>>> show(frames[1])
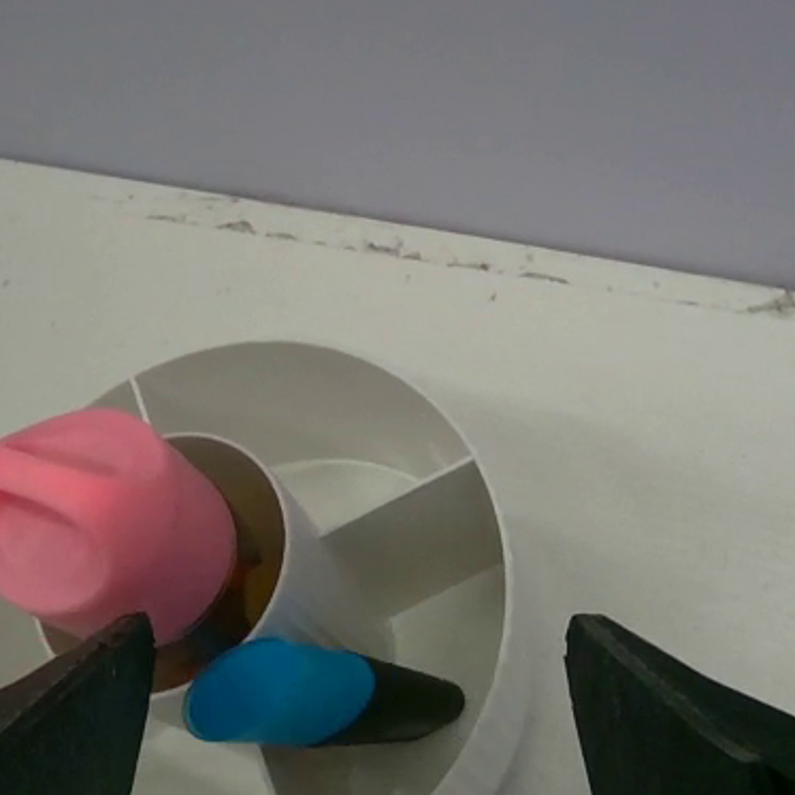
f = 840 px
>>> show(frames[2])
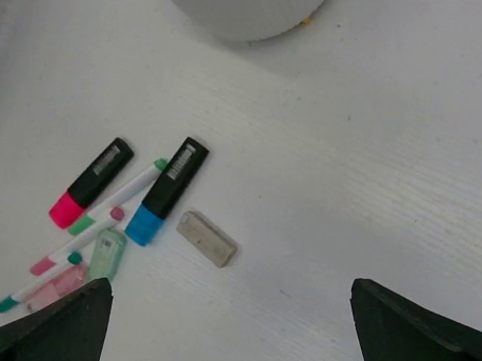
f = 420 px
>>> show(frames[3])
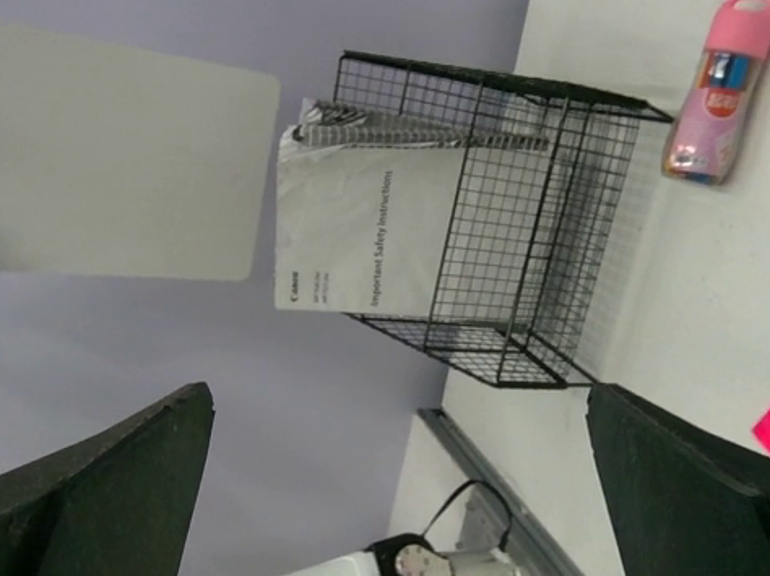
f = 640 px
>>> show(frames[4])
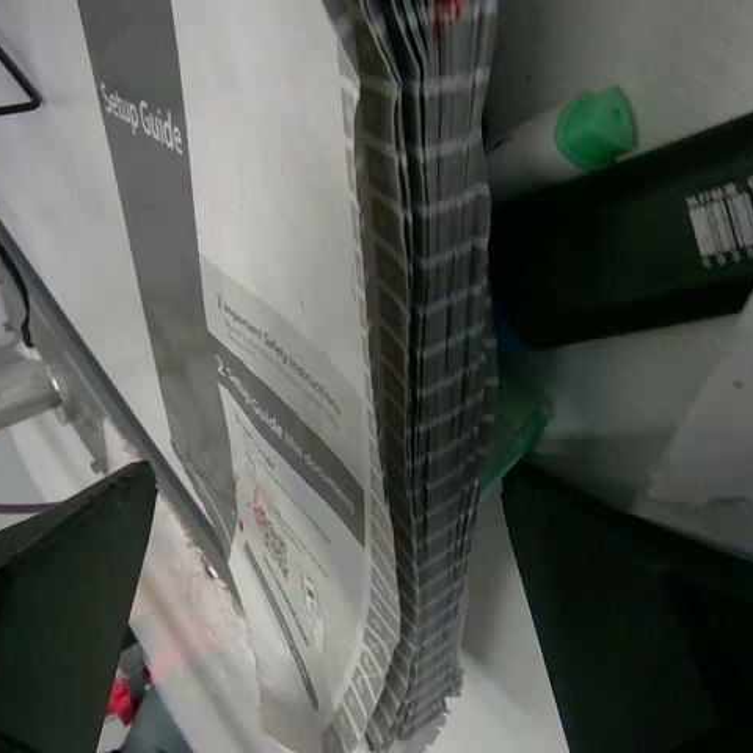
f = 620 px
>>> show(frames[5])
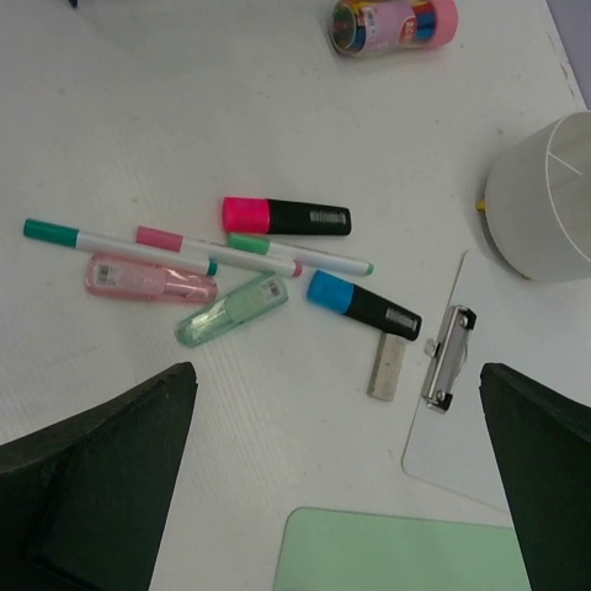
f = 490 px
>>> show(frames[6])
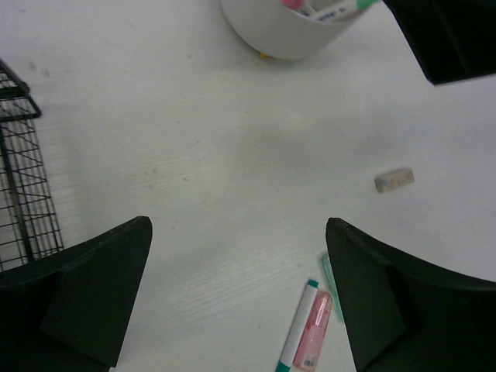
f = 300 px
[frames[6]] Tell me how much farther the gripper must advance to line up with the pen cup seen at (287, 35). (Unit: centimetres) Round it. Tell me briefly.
Looks like 21 centimeters.
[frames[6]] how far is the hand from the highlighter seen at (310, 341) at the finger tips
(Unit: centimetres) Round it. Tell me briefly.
About 24 centimeters.
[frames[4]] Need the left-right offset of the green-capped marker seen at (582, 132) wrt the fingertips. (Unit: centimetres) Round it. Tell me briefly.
4 centimeters right, more or less.
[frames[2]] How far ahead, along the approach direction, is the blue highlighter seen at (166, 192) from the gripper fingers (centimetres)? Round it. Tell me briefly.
Roughly 18 centimeters.
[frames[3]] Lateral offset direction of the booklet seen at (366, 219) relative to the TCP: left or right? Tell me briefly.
Should be left.
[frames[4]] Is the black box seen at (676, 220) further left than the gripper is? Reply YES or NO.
NO
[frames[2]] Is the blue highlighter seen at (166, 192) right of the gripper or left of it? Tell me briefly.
The answer is left.
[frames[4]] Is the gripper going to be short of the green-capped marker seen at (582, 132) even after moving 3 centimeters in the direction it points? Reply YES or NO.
NO
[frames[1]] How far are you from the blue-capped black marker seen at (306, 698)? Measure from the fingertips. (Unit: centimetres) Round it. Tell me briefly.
That's about 3 centimeters.
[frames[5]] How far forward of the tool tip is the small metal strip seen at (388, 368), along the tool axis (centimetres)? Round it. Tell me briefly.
Something like 14 centimeters.
